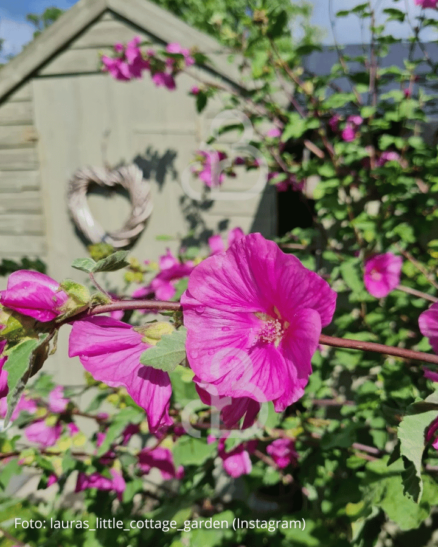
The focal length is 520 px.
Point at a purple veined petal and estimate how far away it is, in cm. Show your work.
Position in the image: (122, 364)
Opposite edges: (78, 321), (171, 423)
Size in pixels = √((171 - 78)² + (423 - 321)²) = 138 px
True size ≈ 6.3 cm
Depth = focal length × true size / size in pixels = 520 × 6.3 / 138 = 23.7 cm
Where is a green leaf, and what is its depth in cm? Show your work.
Position in the image: (21, 369)
Opposite edges: (4, 425), (39, 334)
Size in pixels = √((39 - 4)² + (425 - 334)²) = 97 px
True size ≈ 3.8 cm
Depth = focal length × true size / size in pixels = 520 × 3.8 / 97 = 20.4 cm
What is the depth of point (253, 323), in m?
0.243
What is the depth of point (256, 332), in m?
0.239
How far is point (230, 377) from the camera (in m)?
0.222
